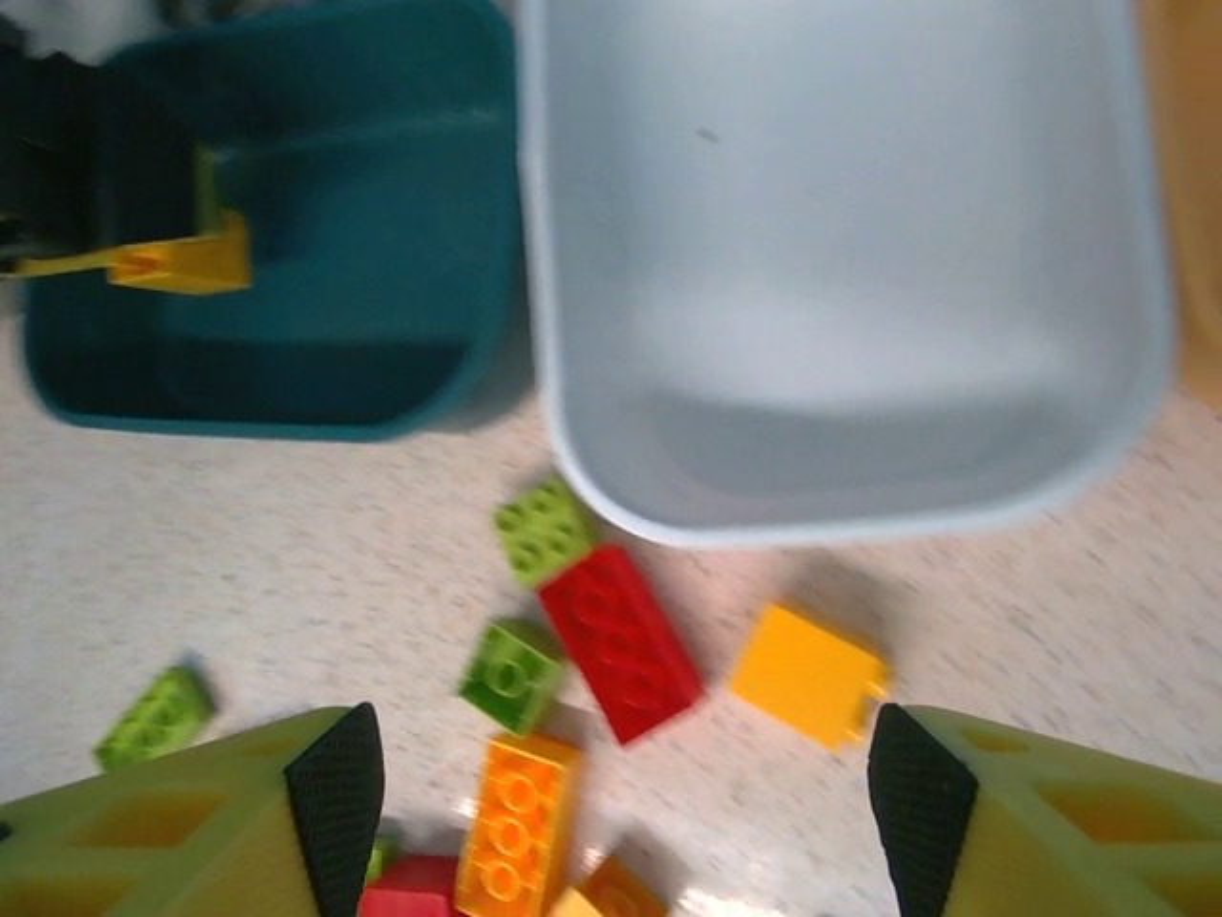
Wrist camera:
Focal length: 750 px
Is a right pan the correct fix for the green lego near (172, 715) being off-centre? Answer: no
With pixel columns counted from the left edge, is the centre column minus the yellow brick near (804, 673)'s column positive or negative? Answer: negative
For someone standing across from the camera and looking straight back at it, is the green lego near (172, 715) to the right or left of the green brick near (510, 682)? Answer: right
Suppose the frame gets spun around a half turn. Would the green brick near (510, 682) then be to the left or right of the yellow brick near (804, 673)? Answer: right
